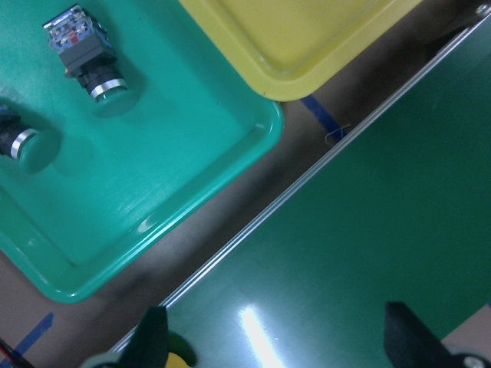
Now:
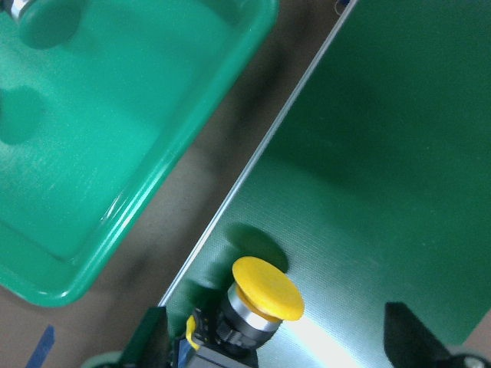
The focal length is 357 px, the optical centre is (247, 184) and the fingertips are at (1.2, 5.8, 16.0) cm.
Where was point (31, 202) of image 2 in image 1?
[65, 219]
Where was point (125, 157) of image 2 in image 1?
[143, 204]
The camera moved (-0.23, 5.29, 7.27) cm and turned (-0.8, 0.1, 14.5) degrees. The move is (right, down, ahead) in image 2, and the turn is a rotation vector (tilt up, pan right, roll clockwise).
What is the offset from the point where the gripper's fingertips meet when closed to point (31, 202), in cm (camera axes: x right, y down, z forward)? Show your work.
Same point in image 1: (65, 219)
Lens distortion: small
With the camera's turn undone = (65, 219) rotated by (0.8, -0.1, -14.5) degrees = (79, 259)
Disparity in y = 259 − 202 = 57 px
Pixels from centre = 259 − 184 = 75 px
Depth = (focal length × move down − pixels from centre × move ahead) ÷ disparity = (357 × 5.29 − 75 × 7.27) ÷ 57 = (1888.53 − 545.25) ÷ 57 = 1343.28 ÷ 57 = 23.6 cm
Right of the camera = (x − centre x) × depth ÷ focal length = (31 − 247) × 23.6 ÷ 357 = -14.3 cm
Down from the camera = (y − centre y) × depth ÷ focal length = (202 − 184) × 23.6 ÷ 357 = 1.2 cm
From the fingertips = (right, down, depth) − fingertips = (-14.3, 1.2, 23.6) − (1.2, 5.8, 16.0) = (-15.5, -4.6, 7.6) cm
Between the fingers? no
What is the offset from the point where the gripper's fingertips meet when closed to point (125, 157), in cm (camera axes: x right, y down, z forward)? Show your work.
Same point in image 1: (143, 204)
Lens distortion: small
With the camera's turn undone = (143, 204) rotated by (0.8, -0.1, -14.5) degrees = (150, 225)
Disparity in y = 225 − 157 = 68 px
Pixels from centre = 225 − 184 = 41 px
Depth = (focal length × move down − pixels from centre × move ahead) ÷ disparity = (357 × 5.29 − 41 × 7.27) ÷ 68 = (1888.53 − 298.07) ÷ 68 = 1590.46 ÷ 68 = 23.4 cm
Right of the camera = (x − centre x) × depth ÷ focal length = (125 − 247) × 23.4 ÷ 357 = -8.0 cm
Down from the camera = (y − centre y) × depth ÷ focal length = (157 − 184) × 23.4 ÷ 357 = -1.8 cm
From the fingertips = (right, down, depth) − fingertips = (-8.0, -1.8, 23.4) − (1.2, 5.8, 16.0) = (-9.2, -7.6, 7.4) cm
Between the fingers? no
